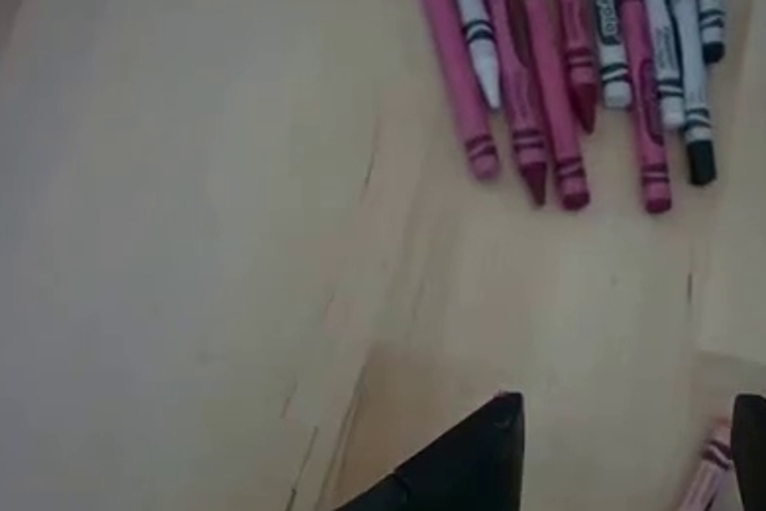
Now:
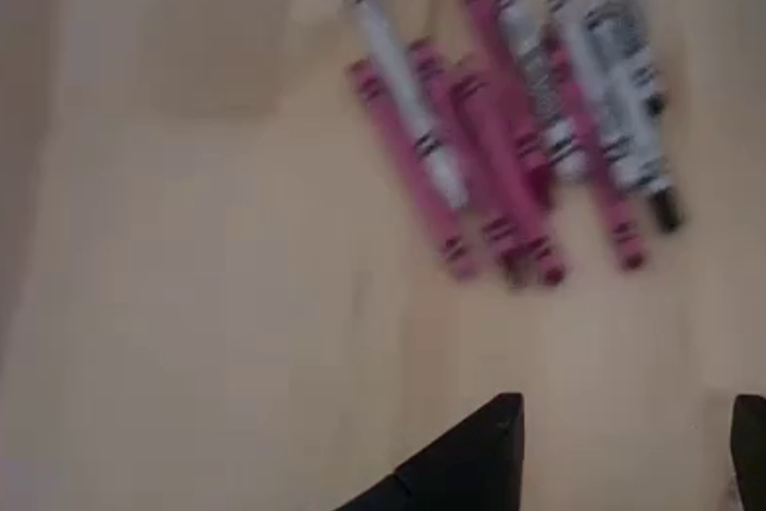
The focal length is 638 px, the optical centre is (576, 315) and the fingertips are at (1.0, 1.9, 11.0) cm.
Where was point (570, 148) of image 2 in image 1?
[620, 74]
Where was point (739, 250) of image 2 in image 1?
[762, 220]
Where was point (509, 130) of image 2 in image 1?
[562, 39]
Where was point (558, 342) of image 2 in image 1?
[567, 277]
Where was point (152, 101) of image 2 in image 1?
out of view
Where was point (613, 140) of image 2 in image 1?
[665, 76]
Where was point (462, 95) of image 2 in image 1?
out of view
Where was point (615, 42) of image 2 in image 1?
out of view
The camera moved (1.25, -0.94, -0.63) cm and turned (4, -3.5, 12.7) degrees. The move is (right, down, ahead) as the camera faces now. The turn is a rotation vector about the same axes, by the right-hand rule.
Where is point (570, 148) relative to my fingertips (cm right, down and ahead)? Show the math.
Match in image 1: (620, 74)
Lens distortion: small
With the camera's turn undone = (620, 74) rotated by (-4, 3.5, -12.7) degrees = (609, 115)
Parallax in x = 609 - 570 = 39 px
Pixels from centre = 609 - 576 = 33 px
Depth = (focal length * move right - pixels from centre * move ahead) / parallax = (638 * 1.25 - 33 * (-0.63)) / 39 = (797.5 - (-20.79)) / 39 = 818.29 / 39 = 21.0 cm
Right of the camera = (x - centre x) * depth / focal length = (570 - 576) * 21.0 / 638 = -0.2 cm
Down from the camera = (y - centre y) * depth / focal length = (148 - 315) * 21.0 / 638 = -5.5 cm
Offset = (right, down, depth) - fingertips = (-0.2, -5.5, 21.0) - (1.0, 1.9, 11.0) = (-1.2, -7.4, 10.0) cm
Is that point where the fingertips would close? no
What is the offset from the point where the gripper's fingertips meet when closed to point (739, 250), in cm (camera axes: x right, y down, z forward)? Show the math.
Match in image 1: (762, 220)
Lens distortion: small
With the camera's turn undone = (762, 220) rotated by (-4, 3.5, -12.7) degrees = (782, 220)
Parallax in x = 782 - 739 = 43 px
Pixels from centre = 782 - 576 = 206 px
Depth = (focal length * move right - pixels from centre * move ahead) / parallax = (638 * 1.25 - 206 * (-0.63)) / 43 = (797.5 - (-129.78)) / 43 = 927.28 / 43 = 21.6 cm
Right of the camera = (x - centre x) * depth / focal length = (739 - 576) * 21.6 / 638 = 5.5 cm
Down from the camera = (y - centre y) * depth / focal length = (250 - 315) * 21.6 / 638 = -2.2 cm
Offset = (right, down, depth) - fingertips = (5.5, -2.2, 21.6) - (1.0, 1.9, 11.0) = (4.5, -4.1, 10.6) cm
Is that point where the fingertips would close? no
